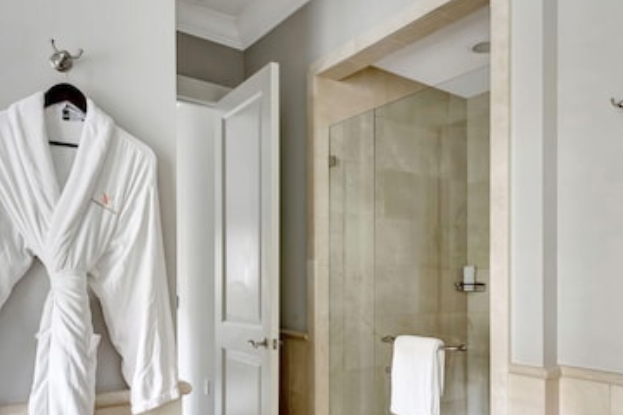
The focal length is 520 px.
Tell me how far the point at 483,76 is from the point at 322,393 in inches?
69.1

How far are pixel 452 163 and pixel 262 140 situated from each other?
0.96 m

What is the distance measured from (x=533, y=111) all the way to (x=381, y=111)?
3.48 ft

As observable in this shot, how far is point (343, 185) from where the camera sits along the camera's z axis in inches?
107

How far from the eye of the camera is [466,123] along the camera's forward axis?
2515mm

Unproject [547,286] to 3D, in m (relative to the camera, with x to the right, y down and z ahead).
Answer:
(0.77, 0.26, 1.63)

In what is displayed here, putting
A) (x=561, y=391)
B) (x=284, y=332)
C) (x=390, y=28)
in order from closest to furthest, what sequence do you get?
1. (x=561, y=391)
2. (x=390, y=28)
3. (x=284, y=332)

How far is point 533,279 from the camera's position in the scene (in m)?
1.64

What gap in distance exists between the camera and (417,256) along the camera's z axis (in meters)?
2.53

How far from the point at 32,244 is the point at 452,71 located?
2.34 meters

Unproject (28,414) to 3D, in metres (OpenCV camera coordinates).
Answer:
(-0.66, 0.49, 1.21)

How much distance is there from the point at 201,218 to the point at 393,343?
6.24 feet

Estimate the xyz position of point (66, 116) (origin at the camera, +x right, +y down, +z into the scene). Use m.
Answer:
(-0.61, -0.22, 1.37)

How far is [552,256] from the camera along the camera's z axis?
65.4 inches

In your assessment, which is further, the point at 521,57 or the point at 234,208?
the point at 234,208

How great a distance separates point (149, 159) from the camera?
1420 millimetres

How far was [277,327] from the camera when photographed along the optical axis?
2.53 m

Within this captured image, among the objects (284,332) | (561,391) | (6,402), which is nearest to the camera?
(6,402)

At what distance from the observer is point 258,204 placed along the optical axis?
2725mm

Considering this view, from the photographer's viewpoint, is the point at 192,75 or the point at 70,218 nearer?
the point at 70,218

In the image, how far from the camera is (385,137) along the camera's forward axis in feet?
8.70

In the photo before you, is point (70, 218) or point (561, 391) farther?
point (561, 391)

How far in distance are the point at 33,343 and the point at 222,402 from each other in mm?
1868
